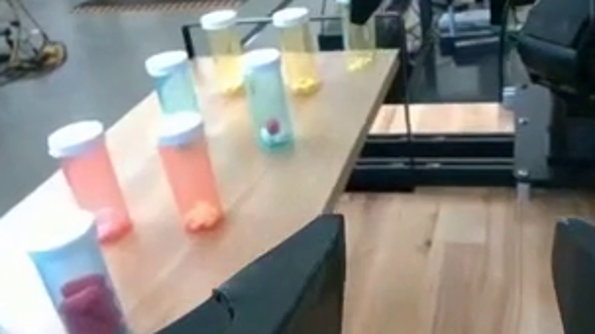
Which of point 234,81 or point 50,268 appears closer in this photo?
point 50,268

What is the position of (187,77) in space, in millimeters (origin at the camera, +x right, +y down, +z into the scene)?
(-70, -59, 432)

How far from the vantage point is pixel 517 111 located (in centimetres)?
66.6

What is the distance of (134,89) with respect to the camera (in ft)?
11.284

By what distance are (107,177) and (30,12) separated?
16.803 feet

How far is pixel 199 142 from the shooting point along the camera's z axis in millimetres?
330

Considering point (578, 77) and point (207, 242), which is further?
point (578, 77)

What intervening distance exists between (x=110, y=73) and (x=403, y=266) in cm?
341.9

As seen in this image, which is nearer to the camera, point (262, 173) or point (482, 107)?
point (262, 173)

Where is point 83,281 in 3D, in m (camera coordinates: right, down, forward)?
(-0.081, 0.044, 0.263)

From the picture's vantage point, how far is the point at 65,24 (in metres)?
4.731

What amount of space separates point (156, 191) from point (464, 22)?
2.401 meters

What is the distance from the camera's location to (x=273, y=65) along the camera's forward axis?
1.342ft

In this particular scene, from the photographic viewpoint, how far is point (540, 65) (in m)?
0.525

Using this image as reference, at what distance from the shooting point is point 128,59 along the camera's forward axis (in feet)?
12.692

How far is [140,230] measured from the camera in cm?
36.5

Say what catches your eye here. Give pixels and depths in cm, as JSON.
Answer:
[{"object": "shelf", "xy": [270, 195], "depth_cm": 37.3}]

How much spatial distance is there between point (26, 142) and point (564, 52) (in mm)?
2923
